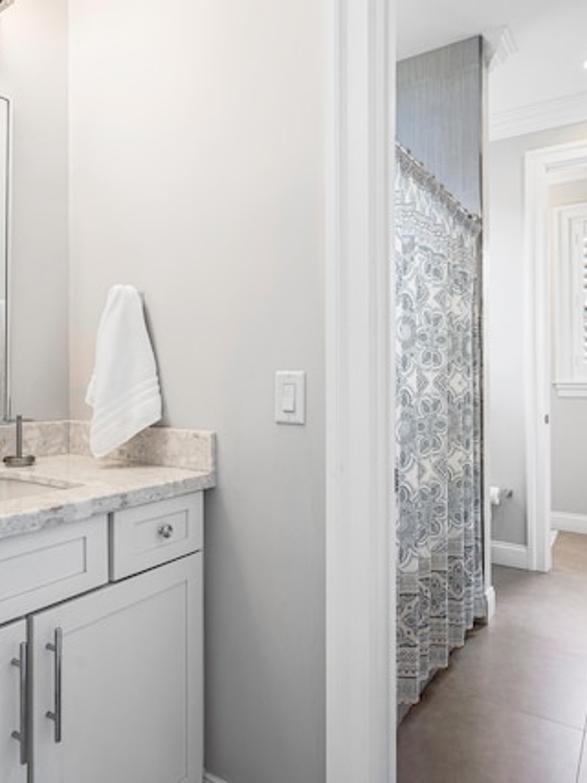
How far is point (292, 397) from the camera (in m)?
1.449
